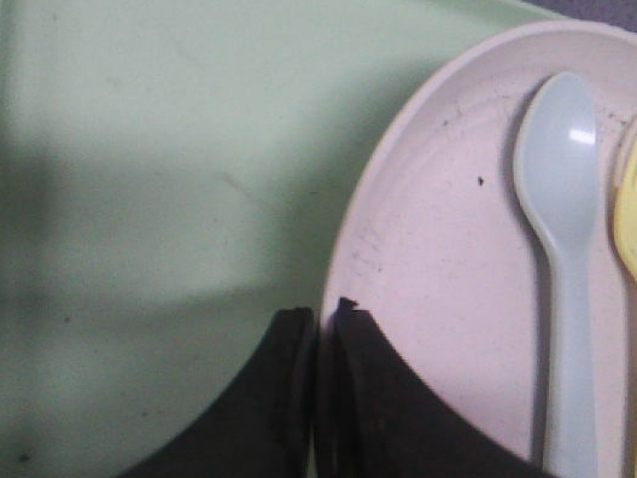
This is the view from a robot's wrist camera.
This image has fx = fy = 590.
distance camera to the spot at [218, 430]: 7.6 centimeters.
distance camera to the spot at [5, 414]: 12.0 centimeters.
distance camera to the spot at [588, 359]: 18.8 centimeters.
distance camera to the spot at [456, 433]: 7.5 centimeters.
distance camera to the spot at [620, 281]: 20.6 centimeters.
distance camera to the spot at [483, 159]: 18.4 centimeters.
